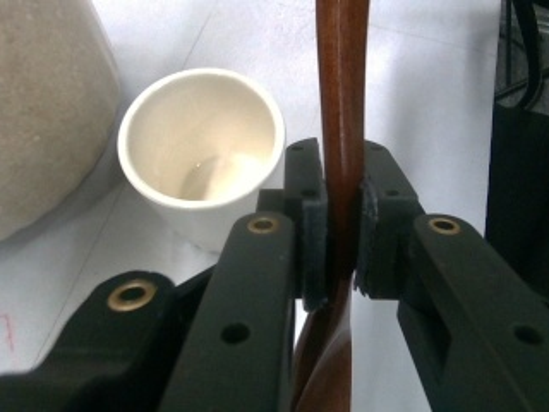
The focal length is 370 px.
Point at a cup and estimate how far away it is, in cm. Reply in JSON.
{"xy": [201, 127], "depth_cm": 18.2}
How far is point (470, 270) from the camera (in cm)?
6.1
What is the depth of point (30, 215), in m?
0.18
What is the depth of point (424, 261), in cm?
6.8
